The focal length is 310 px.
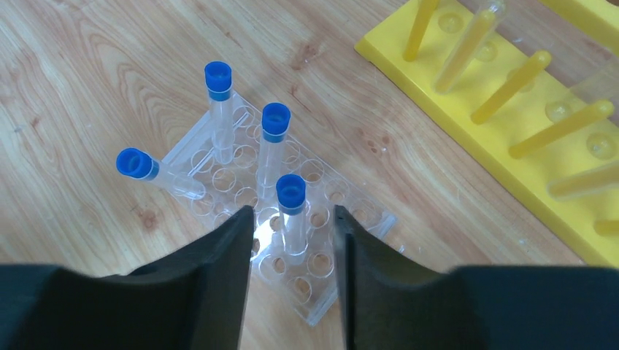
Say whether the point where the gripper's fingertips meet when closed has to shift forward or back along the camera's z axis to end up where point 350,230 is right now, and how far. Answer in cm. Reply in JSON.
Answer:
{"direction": "back", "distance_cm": 3.9}

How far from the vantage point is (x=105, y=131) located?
0.792ft

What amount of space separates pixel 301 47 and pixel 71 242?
222 millimetres

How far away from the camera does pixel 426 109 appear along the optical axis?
0.221 meters

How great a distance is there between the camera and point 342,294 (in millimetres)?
122

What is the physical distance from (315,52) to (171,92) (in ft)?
0.384

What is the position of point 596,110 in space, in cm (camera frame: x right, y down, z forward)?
(12.8, -2.8, 13.7)

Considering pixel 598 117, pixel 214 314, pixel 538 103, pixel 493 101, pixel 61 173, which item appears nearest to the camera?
pixel 214 314

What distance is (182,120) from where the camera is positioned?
0.239 metres

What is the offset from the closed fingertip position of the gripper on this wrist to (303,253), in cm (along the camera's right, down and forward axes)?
(0.4, 3.3, 5.6)

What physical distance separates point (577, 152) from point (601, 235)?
2.04 inches

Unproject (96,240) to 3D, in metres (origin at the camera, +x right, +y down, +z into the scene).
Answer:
(-0.148, 0.047, 0.220)

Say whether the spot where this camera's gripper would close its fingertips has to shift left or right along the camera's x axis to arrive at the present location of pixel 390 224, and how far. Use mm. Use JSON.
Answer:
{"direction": "right", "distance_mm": 62}

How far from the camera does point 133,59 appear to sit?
256mm

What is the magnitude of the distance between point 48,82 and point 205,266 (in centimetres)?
27.5

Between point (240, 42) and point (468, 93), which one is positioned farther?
point (240, 42)

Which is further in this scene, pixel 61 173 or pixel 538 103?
pixel 61 173

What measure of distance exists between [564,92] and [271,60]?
0.206 metres

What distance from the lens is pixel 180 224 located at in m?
0.219

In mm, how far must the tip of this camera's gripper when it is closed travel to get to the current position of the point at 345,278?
45

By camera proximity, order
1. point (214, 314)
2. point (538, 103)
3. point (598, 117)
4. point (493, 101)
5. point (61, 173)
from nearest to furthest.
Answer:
point (214, 314) → point (598, 117) → point (493, 101) → point (538, 103) → point (61, 173)

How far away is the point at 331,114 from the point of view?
0.231 m

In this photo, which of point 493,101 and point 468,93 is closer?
point 493,101

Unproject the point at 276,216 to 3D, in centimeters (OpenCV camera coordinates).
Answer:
(-2.1, 3.0, 21.3)

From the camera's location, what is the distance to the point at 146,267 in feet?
0.258

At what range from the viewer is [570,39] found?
0.760 ft

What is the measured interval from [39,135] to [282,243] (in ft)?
0.697
